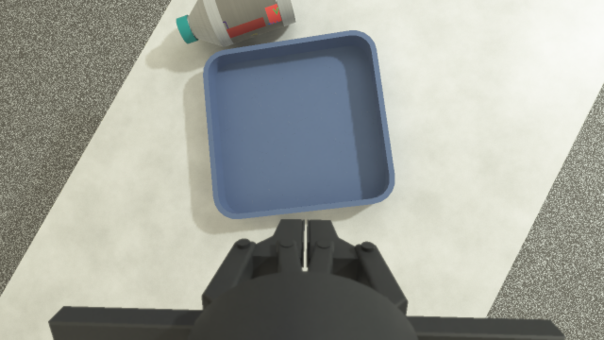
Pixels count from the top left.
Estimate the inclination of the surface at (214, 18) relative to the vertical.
58°
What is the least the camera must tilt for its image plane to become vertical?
82°
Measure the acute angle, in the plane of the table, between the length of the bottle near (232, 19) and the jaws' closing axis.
18°
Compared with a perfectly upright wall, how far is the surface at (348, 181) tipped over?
90°
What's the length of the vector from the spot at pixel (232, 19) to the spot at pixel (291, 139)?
15 cm
